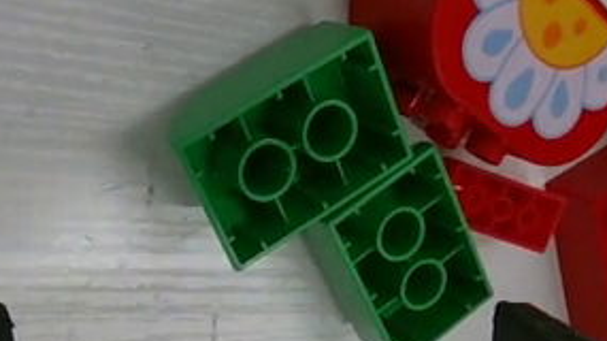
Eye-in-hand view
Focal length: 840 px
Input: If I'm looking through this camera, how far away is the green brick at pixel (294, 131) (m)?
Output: Approximately 0.172 m.
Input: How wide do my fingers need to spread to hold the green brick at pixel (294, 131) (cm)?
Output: Around 4.6 cm across.
